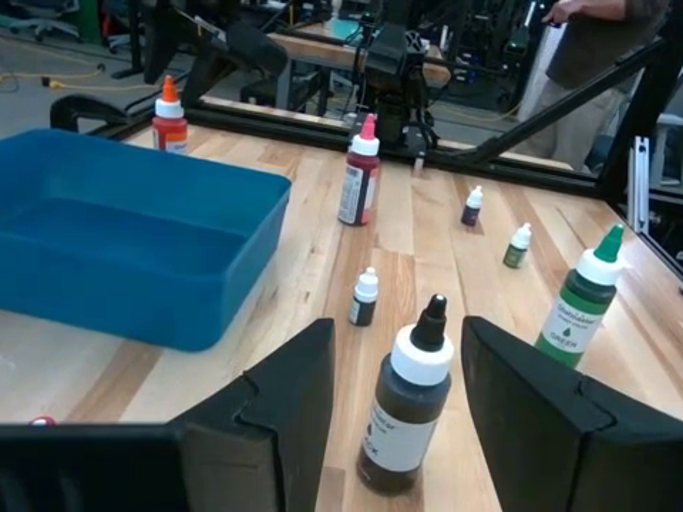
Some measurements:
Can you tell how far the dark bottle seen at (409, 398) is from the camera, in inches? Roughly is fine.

8 inches

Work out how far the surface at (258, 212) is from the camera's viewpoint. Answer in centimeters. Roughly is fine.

44 centimeters

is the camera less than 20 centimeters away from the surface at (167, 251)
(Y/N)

N

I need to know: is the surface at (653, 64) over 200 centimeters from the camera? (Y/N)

N

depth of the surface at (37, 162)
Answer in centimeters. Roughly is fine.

44 centimeters

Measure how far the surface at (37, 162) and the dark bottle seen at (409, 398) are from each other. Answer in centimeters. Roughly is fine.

41 centimeters

